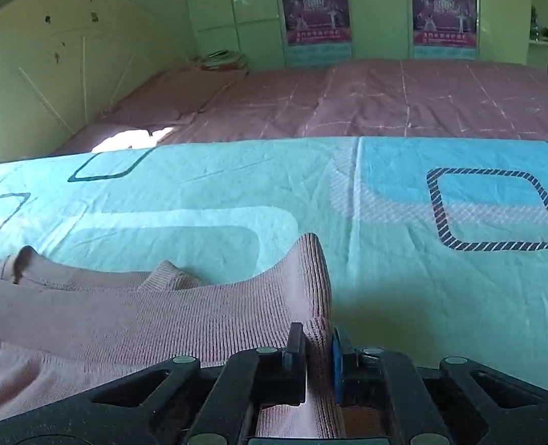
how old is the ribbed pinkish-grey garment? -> can't tell from a photo
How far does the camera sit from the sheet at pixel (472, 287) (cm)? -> 20.5
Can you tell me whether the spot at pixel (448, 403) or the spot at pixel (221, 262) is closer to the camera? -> spot at pixel (448, 403)
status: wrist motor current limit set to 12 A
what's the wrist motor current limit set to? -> the wrist motor current limit is set to 12 A.
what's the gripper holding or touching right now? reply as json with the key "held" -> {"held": "ribbed pinkish-grey fabric"}
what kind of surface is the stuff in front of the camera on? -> it's on a surface covered with a light blue patterned cloth.
